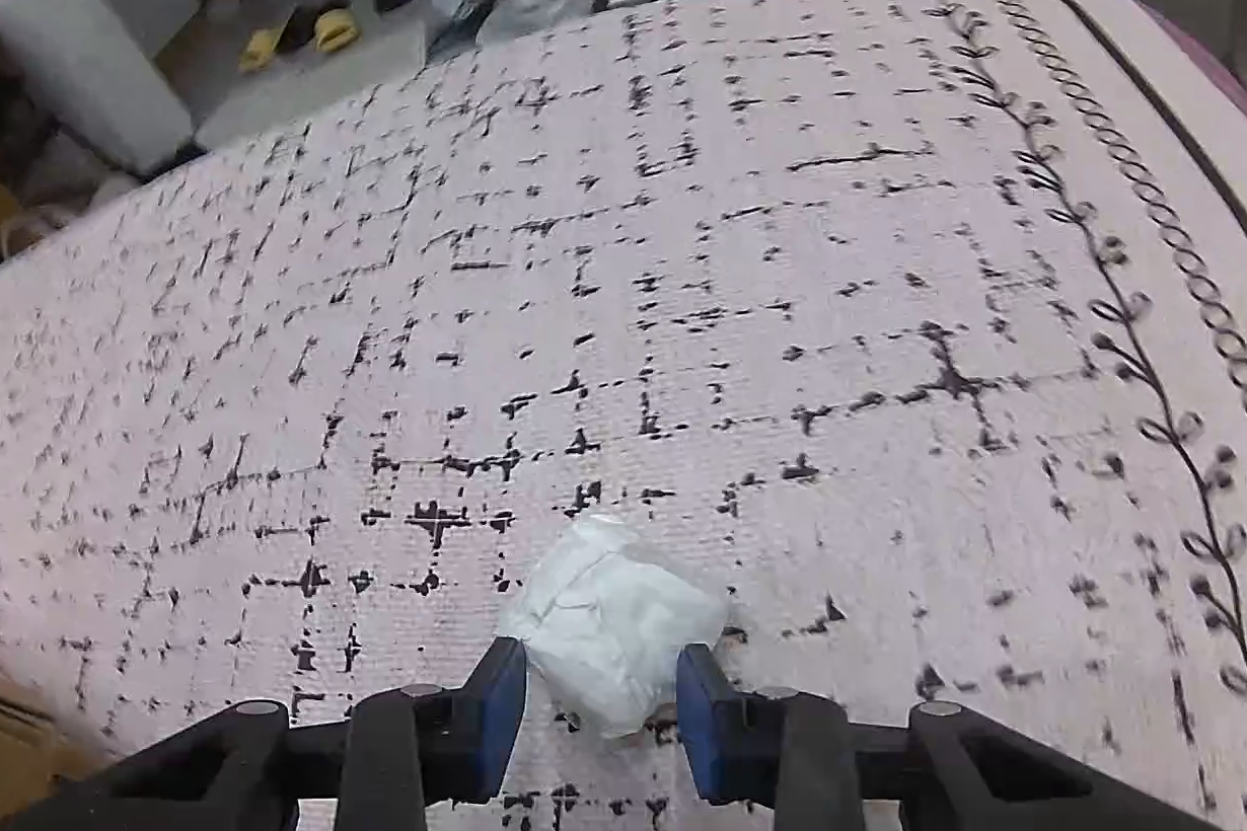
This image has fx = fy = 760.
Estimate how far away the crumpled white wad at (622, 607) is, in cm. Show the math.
Actual span ≈ 3.6 cm
Edges: (555, 698), (662, 553)
Apparent span = √((662 − 555)² + (698 − 553)²) = 180 px
Depth = focal length × actual span / apparent span = 760 × 3.6 / 180 = 15.2 cm
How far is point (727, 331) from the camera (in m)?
0.218
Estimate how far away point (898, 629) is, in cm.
16.3
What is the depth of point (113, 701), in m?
0.218
